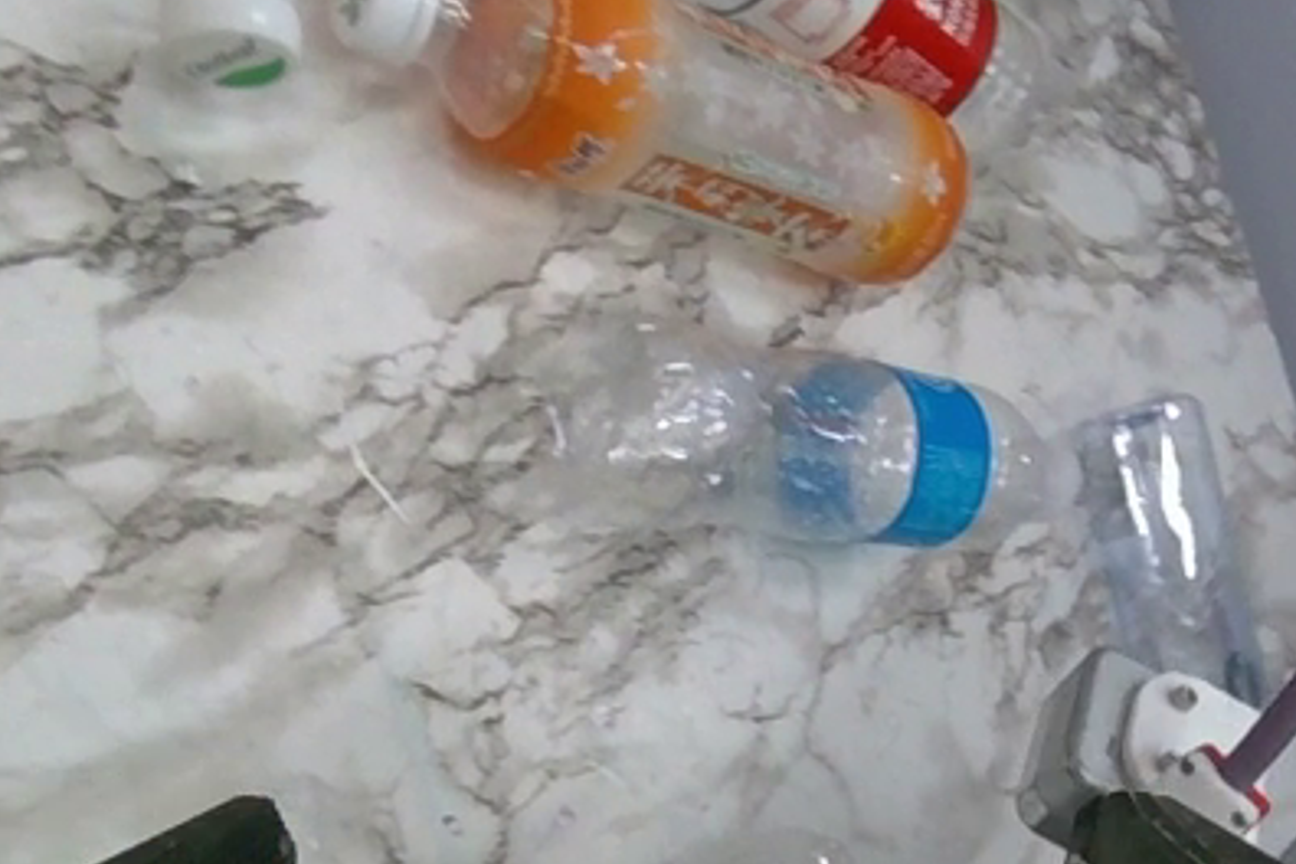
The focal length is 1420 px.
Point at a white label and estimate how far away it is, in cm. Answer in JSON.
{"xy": [816, 8], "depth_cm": 48.3}
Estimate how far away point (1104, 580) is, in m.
0.627
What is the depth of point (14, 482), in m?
0.323
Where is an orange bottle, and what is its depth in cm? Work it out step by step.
Position in the image: (623, 96)
Opposite edges: (607, 191), (689, 9)
Size in the image = √((689 − 607)² + (191 − 9)²) = 200 px
Physical size ≈ 5.6 cm
Depth = focal length × physical size ÷ size in the image = 1420 × 5.6 ÷ 200 = 39.8 cm
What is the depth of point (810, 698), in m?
0.489
